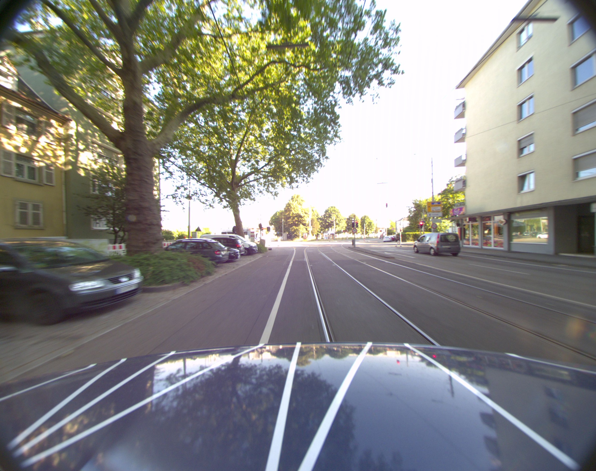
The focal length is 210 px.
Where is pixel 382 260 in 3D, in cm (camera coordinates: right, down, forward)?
(558, 152, 1406)

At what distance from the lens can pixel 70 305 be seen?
3.91m

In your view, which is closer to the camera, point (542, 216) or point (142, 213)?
point (142, 213)

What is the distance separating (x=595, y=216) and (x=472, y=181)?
10960 millimetres

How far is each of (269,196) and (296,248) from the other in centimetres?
945

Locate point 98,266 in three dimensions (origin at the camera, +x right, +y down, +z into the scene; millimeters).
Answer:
(-5108, 731, 5343)

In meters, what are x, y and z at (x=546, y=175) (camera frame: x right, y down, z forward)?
(16.38, -4.12, 13.84)

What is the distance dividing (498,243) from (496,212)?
8.96 feet

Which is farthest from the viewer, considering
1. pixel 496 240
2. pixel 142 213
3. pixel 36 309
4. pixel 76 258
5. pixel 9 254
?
pixel 496 240

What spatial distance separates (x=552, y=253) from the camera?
13599mm

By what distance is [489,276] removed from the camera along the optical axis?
909cm

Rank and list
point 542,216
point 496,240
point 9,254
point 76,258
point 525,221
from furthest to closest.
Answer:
point 496,240 > point 525,221 > point 542,216 > point 76,258 > point 9,254

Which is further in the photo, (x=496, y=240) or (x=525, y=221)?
(x=496, y=240)

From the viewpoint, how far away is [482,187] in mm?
19888

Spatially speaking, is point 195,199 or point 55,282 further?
point 195,199

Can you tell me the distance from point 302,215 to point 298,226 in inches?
169

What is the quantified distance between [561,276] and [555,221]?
691cm

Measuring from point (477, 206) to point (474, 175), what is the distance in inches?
124

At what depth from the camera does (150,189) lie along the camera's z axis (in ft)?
25.7

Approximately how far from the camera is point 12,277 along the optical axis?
3.95 metres

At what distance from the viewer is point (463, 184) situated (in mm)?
23628

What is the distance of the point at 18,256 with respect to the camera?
4156 millimetres

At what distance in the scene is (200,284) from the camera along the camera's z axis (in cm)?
798
